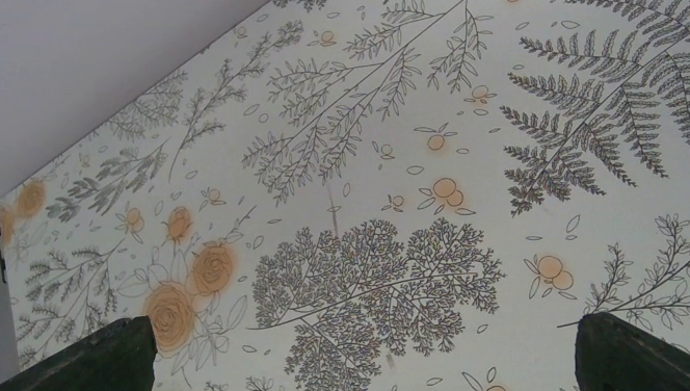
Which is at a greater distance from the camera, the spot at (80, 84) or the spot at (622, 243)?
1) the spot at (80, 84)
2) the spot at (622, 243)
1
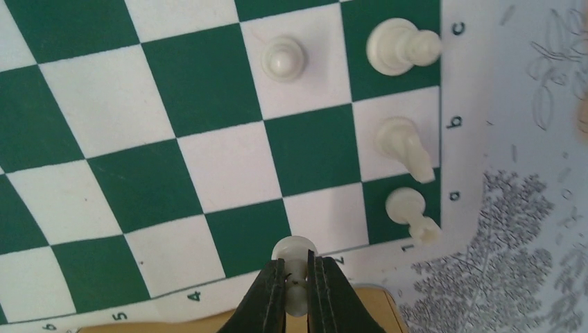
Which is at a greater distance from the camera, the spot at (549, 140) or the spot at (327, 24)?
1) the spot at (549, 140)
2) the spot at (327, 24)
1
